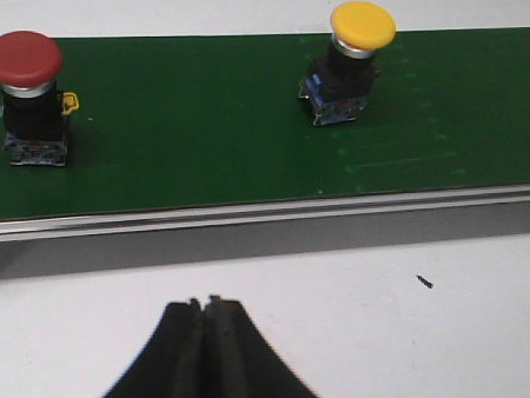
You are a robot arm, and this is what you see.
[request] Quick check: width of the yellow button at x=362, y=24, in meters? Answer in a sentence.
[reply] The physical width of the yellow button at x=362, y=24 comes out to 0.037 m.
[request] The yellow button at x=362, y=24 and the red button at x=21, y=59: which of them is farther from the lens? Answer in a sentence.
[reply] Of the yellow button at x=362, y=24 and the red button at x=21, y=59, the one sitting further away is the yellow button.
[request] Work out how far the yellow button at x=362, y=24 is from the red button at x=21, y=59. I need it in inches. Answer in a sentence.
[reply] The distance from the yellow button at x=362, y=24 to the red button at x=21, y=59 is 7.5 in.
